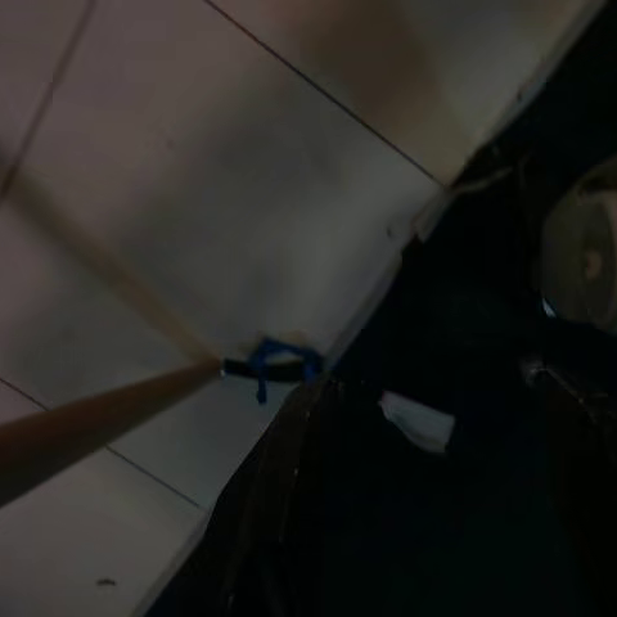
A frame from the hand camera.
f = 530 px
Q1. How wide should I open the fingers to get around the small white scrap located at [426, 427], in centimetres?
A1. 4.0 cm

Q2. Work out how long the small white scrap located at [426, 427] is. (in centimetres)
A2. 7.6 cm

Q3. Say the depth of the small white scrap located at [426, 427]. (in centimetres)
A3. 56.1 cm

